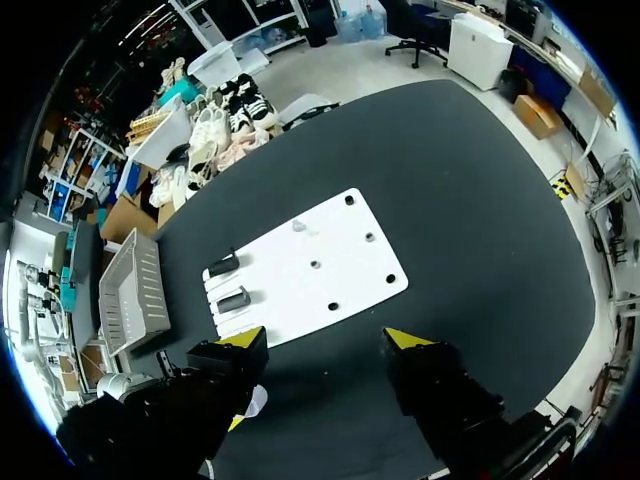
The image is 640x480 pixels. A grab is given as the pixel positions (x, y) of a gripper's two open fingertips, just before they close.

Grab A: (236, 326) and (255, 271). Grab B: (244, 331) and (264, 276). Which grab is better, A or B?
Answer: A

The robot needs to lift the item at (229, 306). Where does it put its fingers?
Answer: [[235, 289], [245, 315]]

